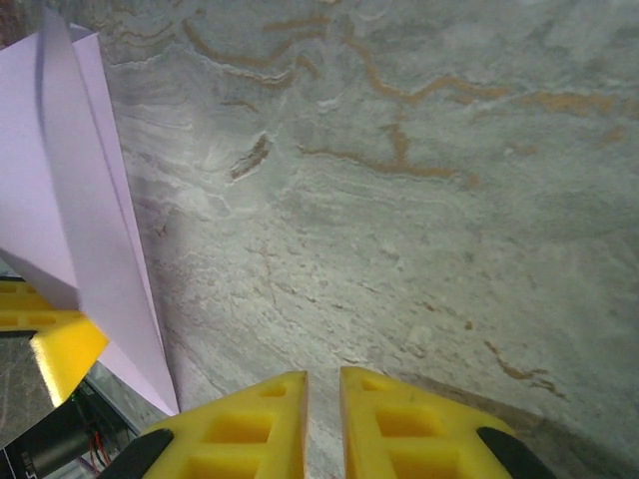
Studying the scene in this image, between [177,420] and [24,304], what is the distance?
0.156 m

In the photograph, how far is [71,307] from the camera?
0.596ft

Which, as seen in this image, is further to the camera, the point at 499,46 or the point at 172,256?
the point at 172,256

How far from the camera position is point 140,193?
183 mm

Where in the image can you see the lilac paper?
(80,200)

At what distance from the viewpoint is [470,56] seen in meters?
0.068

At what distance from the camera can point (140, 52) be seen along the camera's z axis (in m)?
0.147

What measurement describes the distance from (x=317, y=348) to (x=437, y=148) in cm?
7.3

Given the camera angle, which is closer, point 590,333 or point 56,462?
point 590,333

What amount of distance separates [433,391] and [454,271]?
0.033m

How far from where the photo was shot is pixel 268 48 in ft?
0.331

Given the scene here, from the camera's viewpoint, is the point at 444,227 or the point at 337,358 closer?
the point at 444,227

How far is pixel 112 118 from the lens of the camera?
0.599ft

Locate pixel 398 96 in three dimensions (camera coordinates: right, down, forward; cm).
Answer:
(1.6, -2.9, 8.0)

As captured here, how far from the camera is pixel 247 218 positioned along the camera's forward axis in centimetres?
12.9

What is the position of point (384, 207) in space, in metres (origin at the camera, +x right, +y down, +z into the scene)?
(0.015, -0.008, 0.090)

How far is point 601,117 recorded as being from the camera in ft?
0.190
